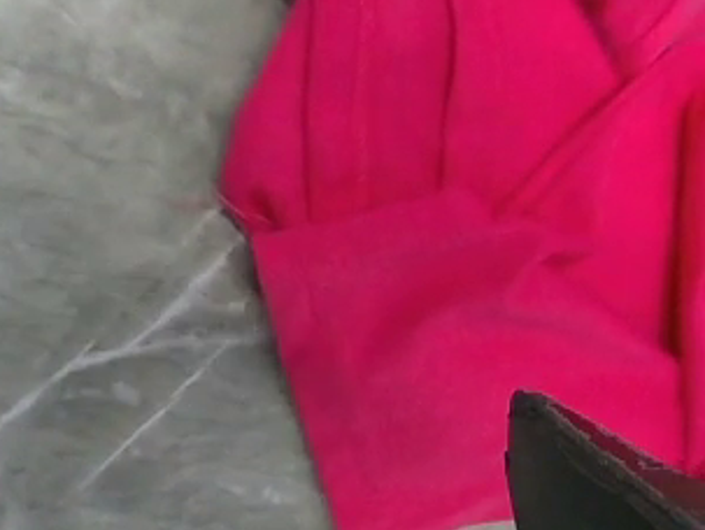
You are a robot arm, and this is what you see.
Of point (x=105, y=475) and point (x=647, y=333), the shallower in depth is point (x=105, y=475).
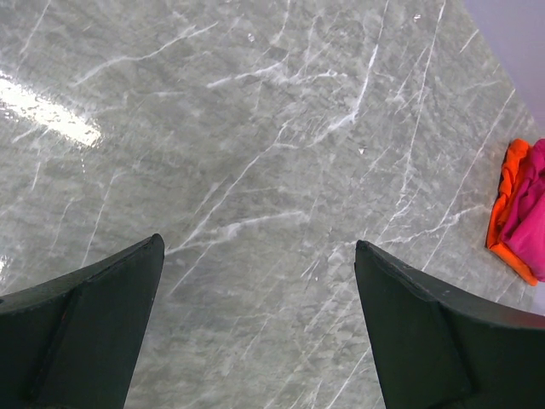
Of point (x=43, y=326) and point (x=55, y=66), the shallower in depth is point (x=43, y=326).
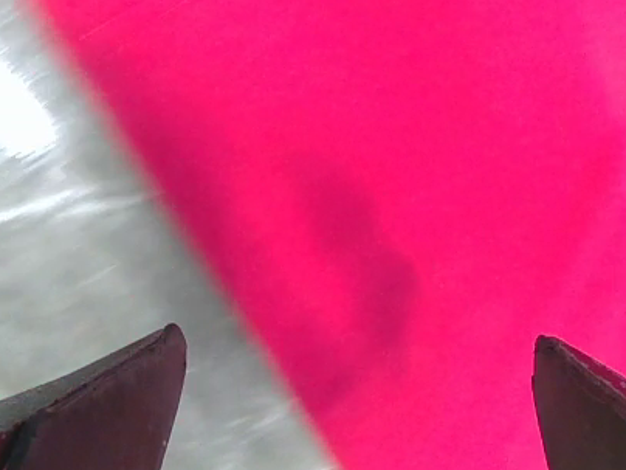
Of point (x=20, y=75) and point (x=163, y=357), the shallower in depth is point (x=163, y=357).
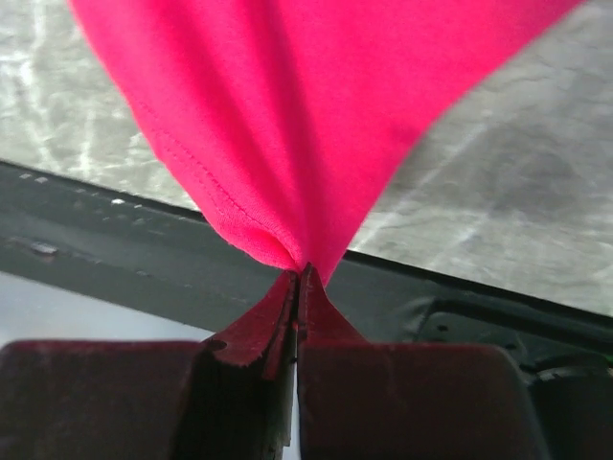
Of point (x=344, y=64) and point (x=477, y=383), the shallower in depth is point (x=477, y=383).
